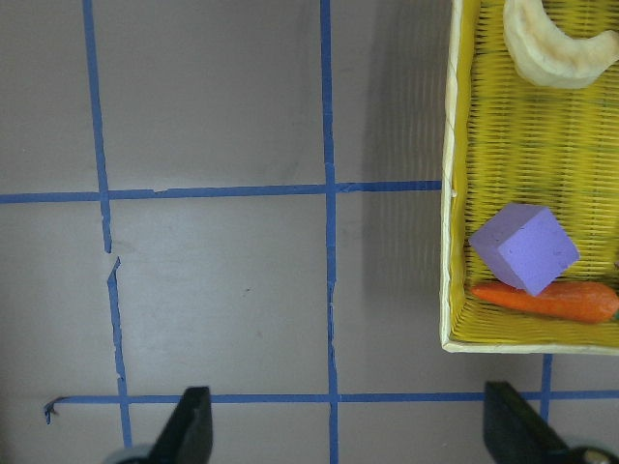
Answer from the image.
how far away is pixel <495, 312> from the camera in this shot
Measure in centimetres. ~45.5 centimetres
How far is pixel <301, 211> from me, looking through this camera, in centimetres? ~47.4 centimetres
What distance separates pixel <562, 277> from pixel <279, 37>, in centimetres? ~37.8 centimetres
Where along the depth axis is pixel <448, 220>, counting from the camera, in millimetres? ~395 millimetres
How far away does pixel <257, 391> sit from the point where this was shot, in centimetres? ~51.0 centimetres
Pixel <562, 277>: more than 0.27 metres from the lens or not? yes
